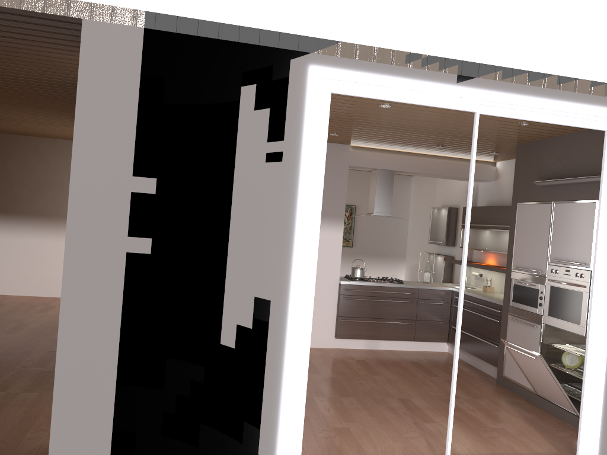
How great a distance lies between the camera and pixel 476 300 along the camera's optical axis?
21.6ft

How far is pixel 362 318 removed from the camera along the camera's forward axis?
6956mm

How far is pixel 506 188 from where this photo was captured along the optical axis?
7107mm

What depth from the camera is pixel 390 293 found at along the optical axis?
277 inches

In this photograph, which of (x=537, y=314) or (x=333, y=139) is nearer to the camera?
(x=537, y=314)

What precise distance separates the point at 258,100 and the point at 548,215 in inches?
138

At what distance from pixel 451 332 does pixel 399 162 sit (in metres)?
2.40

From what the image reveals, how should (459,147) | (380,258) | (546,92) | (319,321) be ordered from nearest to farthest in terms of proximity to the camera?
(546,92), (459,147), (319,321), (380,258)

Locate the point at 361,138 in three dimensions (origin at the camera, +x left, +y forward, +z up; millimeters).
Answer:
(-703, 6332, 1075)

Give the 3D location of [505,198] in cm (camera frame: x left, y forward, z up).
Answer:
(-274, 710, 39)

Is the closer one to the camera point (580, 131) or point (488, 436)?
point (488, 436)

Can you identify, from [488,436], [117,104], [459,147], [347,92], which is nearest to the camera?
[117,104]

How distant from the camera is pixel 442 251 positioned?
27.8 ft

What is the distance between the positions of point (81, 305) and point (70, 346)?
245mm

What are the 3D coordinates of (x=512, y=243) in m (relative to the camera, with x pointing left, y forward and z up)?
(-2.33, 5.86, -0.18)

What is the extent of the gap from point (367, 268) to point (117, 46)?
301 inches

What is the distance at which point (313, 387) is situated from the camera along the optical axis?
523 centimetres

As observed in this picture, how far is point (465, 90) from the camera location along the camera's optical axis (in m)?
3.52

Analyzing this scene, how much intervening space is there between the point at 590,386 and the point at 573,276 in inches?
52.3

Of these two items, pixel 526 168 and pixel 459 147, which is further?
pixel 459 147

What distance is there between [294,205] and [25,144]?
24.1ft

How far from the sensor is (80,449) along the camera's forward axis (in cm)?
309

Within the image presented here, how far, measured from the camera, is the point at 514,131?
204 inches
